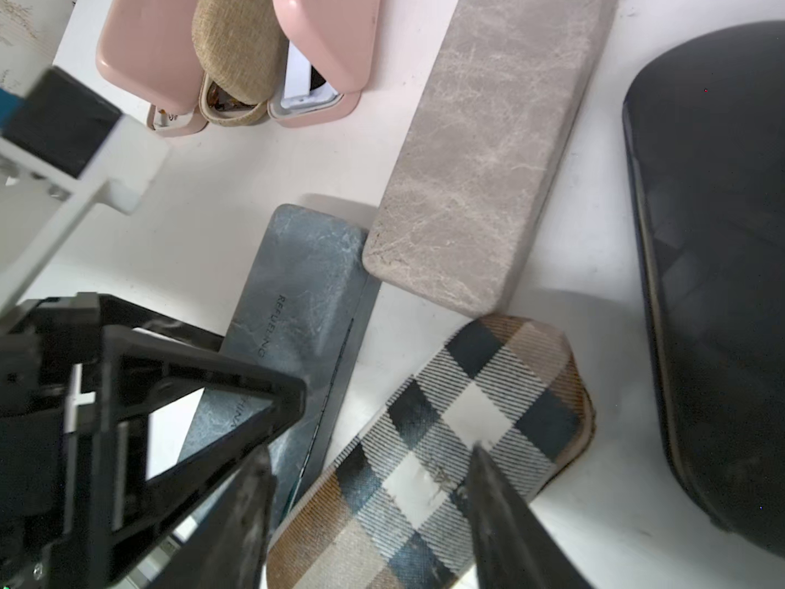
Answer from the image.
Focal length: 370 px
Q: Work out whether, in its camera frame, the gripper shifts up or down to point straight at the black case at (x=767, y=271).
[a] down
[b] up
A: b
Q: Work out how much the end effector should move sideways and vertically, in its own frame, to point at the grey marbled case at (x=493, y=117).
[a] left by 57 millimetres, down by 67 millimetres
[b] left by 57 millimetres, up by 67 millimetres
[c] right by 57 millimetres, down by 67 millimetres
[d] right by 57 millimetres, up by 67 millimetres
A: d
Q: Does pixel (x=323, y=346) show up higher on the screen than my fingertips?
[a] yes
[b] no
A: a
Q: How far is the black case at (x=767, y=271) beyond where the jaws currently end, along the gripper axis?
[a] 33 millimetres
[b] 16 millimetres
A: a
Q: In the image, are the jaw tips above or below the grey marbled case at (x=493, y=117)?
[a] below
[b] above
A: a
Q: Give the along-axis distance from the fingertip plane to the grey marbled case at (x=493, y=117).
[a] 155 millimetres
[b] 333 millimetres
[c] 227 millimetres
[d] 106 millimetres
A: d
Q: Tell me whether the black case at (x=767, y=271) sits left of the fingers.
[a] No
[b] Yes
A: a
